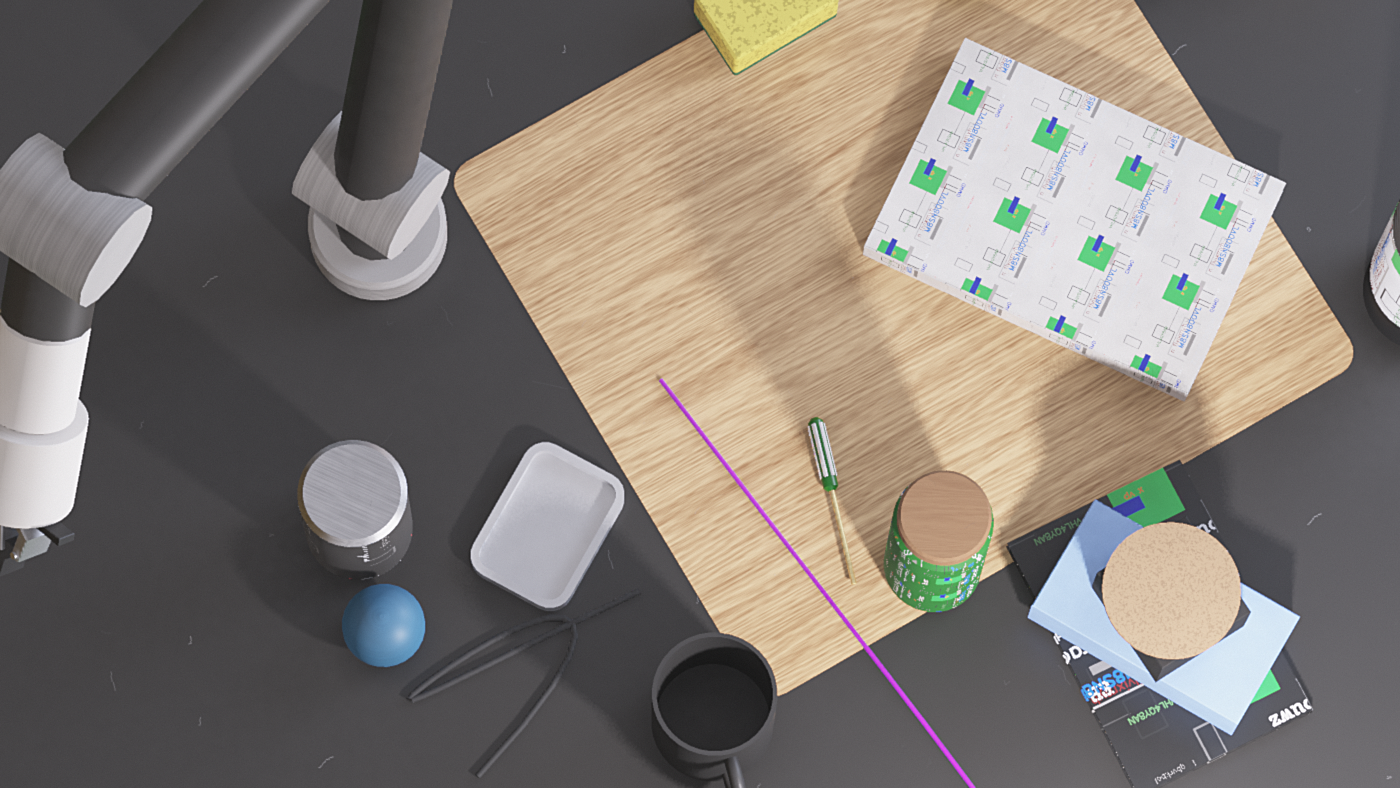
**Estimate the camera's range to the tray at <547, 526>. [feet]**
12.7 feet

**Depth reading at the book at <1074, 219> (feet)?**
12.8 feet

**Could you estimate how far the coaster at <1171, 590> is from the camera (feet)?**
12.3 feet

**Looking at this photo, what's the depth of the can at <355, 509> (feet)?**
12.3 feet

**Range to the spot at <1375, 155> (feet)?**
12.9 feet

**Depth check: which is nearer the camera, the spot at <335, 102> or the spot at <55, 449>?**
The spot at <55, 449>

